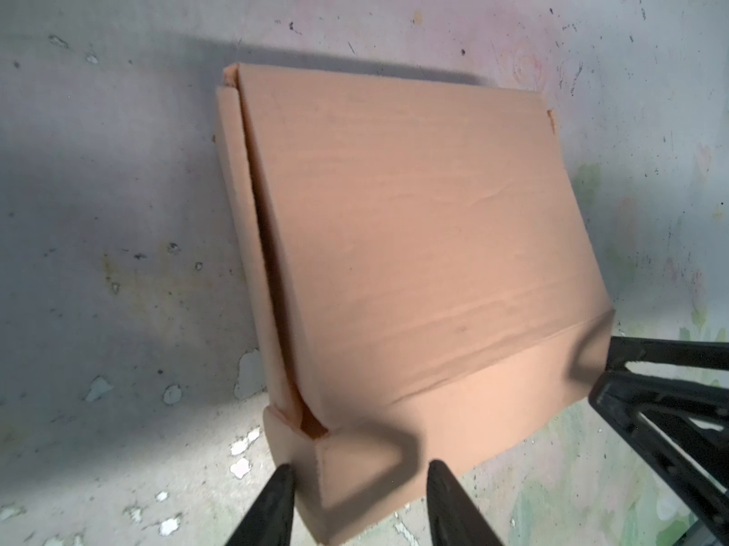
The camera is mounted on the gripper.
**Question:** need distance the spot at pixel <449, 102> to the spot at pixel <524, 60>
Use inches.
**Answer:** ~5.0 in

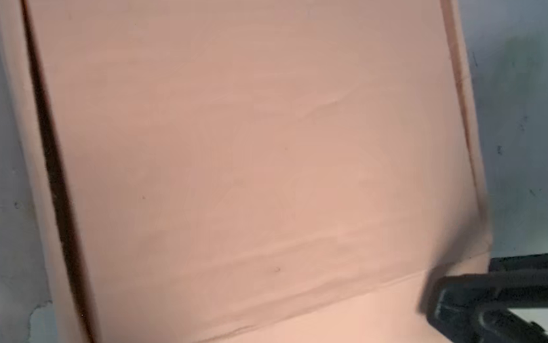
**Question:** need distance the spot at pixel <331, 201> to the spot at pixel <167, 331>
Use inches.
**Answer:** ~2.5 in

